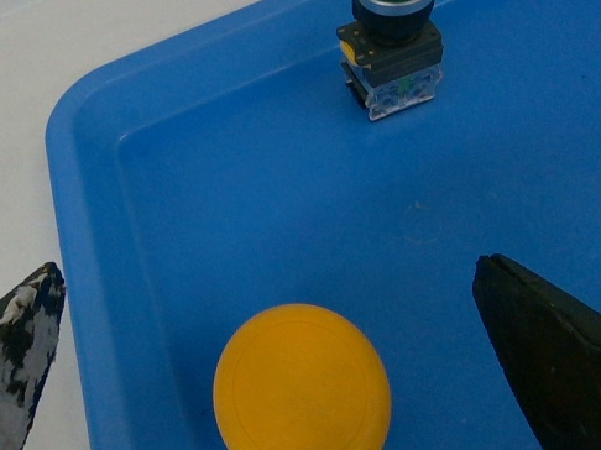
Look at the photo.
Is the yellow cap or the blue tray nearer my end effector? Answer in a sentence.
The yellow cap is the nearer one.
